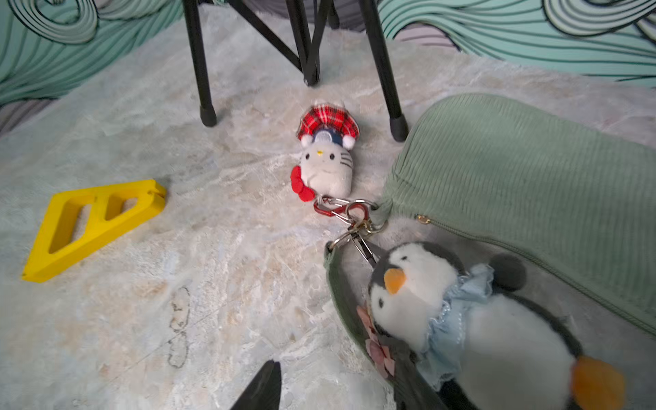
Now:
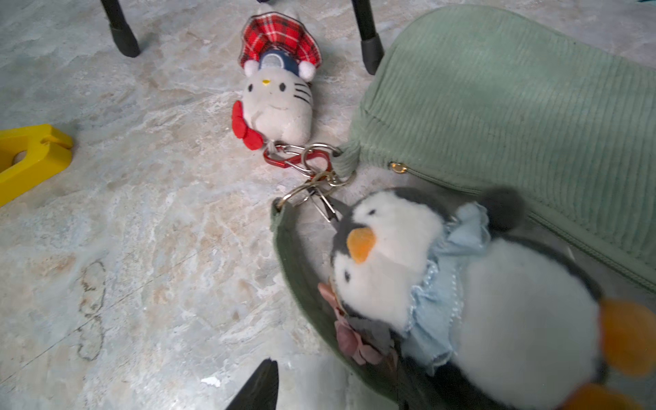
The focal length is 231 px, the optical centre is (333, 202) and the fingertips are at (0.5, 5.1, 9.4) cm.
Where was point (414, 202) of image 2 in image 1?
[437, 256]
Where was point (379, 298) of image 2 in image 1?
[404, 323]
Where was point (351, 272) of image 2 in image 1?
[384, 300]
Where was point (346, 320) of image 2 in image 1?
[376, 337]
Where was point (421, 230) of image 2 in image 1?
[440, 278]
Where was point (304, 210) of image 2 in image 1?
[346, 251]
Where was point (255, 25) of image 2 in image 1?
[313, 112]
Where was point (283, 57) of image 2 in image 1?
[332, 133]
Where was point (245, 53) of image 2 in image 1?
[302, 129]
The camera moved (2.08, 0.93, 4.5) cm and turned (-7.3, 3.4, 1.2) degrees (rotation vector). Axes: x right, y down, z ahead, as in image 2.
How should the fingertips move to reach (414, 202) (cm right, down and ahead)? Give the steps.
In image 1: (437, 256)
Lens distortion: small, but non-square pixels can throw off triangulation
Depth by eye: about 10.4 cm
Right of the camera = (x - centre x) * depth / focal length = (414 - 333) * 10.4 / 231 = 3.6 cm
Down from the camera = (y - centre y) * depth / focal length = (202 - 202) * 10.4 / 231 = 0.0 cm
From the fingertips = (right, down, depth) - fingertips = (3.6, 0.0, 10.4) - (0.5, 5.1, 9.4) = (3.1, -5.1, 1.0) cm
Between the fingers? no
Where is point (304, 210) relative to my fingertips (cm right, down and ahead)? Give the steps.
In image 1: (346, 251)
Lens distortion: small
With the camera's turn undone = (346, 251) rotated by (7.3, -3.4, -1.2) degrees = (333, 221)
Disparity in x = 333 - 304 = 29 px
Pixels from centre = 333 - 333 = 0 px
Depth = (focal length * move right - pixels from centre * move ahead) / disparity = (231 * 2.08 - 0 * 4.5) / 29 = (480.48 - 0) / 29 = 480.48 / 29 = 16.6 cm
Right of the camera = (x - centre x) * depth / focal length = (304 - 333) * 16.6 / 231 = -2.1 cm
Down from the camera = (y - centre y) * depth / focal length = (210 - 202) * 16.6 / 231 = 0.6 cm
From the fingertips = (right, down, depth) - fingertips = (-2.1, 0.6, 16.6) - (0.5, 5.1, 9.4) = (-2.6, -4.5, 7.2) cm
Between the fingers? no
